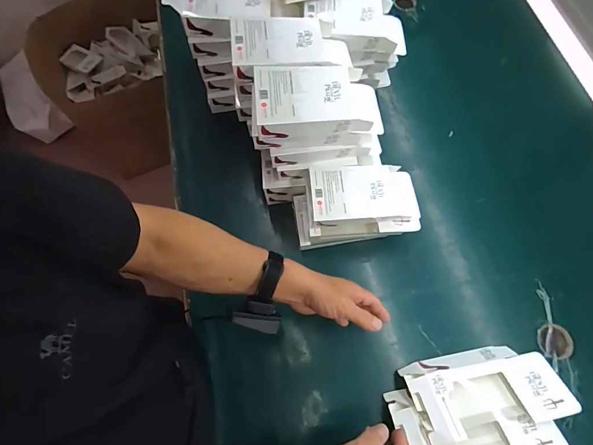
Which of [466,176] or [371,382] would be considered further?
[466,176]

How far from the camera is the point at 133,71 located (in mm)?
1465

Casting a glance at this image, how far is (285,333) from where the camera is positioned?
0.583 m

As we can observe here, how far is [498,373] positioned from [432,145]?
0.453 meters

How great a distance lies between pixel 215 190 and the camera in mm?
712

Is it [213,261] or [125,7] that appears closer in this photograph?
[213,261]

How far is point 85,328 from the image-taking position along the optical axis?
252mm

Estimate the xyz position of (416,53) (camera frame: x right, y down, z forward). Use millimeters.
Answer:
(281, -394, 833)

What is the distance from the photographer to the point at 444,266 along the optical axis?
0.639m

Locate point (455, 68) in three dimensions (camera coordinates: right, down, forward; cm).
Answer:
(37.7, -36.2, 83.8)

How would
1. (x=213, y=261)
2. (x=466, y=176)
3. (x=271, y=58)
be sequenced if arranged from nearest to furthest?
(x=213, y=261), (x=271, y=58), (x=466, y=176)

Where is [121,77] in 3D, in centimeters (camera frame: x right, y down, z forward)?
(-71.6, -59.3, 146.5)

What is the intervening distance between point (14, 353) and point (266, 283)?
11.36 inches

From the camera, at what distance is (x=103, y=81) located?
57.58 inches

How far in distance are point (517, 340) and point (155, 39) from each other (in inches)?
65.01

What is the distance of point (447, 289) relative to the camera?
625 mm

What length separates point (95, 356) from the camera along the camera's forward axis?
254mm

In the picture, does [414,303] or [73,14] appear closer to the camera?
[414,303]

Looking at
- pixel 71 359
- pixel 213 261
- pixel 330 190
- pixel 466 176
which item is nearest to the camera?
pixel 71 359

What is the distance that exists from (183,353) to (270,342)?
152 mm

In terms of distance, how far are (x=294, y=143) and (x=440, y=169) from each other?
356 millimetres

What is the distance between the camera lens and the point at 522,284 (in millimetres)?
634

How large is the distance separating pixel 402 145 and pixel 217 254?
0.476 m
